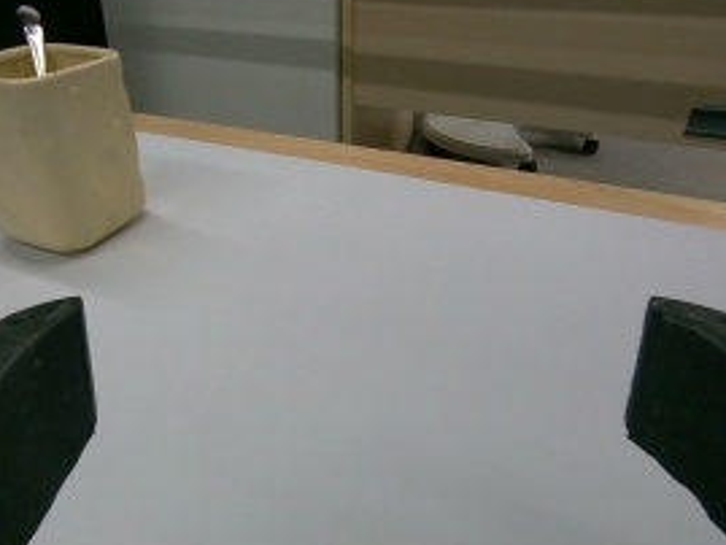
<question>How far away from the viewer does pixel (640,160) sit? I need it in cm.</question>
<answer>206 cm</answer>
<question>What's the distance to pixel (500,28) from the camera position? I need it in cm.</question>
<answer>135 cm</answer>
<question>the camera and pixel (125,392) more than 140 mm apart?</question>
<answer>Yes</answer>
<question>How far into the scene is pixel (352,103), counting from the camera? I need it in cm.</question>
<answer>158 cm</answer>
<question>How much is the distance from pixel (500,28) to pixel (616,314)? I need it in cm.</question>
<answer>120 cm</answer>
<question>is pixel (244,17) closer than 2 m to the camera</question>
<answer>Yes</answer>
